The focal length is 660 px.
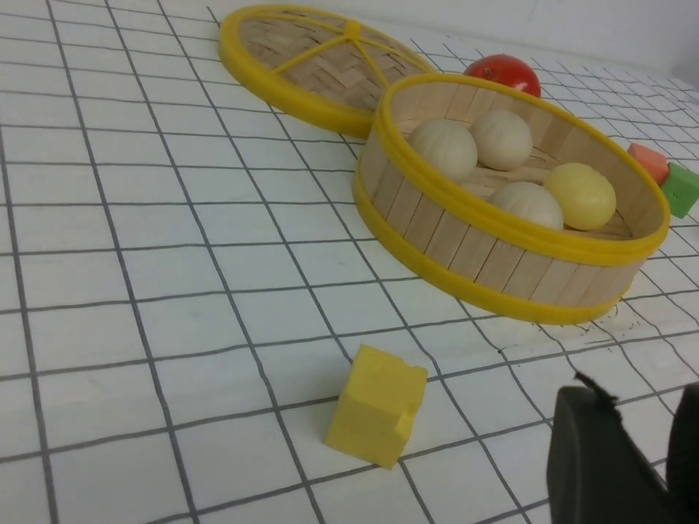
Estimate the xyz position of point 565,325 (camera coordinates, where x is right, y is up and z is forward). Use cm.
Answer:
(14.1, -4.2, 42.4)

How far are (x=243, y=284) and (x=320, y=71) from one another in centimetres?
26.0

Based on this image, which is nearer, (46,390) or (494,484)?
(46,390)

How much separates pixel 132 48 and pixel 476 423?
1.314ft

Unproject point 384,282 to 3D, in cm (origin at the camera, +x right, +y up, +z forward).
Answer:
(2.2, -1.2, 40.5)

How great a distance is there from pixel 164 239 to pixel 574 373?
25.1cm

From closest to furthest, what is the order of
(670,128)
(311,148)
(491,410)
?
(491,410) → (311,148) → (670,128)

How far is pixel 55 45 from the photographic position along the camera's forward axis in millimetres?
502

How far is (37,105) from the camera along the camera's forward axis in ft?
1.423

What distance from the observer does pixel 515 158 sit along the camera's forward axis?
50.0cm

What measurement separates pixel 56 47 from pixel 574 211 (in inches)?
15.53

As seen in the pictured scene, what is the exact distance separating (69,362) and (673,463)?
255mm

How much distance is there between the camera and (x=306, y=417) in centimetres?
30.8

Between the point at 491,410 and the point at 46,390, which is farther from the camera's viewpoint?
the point at 491,410

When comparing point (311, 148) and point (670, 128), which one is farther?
point (670, 128)

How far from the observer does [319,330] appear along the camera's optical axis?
0.355 meters

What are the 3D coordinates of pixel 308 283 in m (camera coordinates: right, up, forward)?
(-0.024, -0.012, 0.382)

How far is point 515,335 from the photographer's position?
404mm

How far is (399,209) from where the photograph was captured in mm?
416

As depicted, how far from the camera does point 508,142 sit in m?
0.493

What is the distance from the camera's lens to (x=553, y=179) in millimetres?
466

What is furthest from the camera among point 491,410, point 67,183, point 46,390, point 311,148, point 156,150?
point 311,148

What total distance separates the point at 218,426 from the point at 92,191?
0.561ft
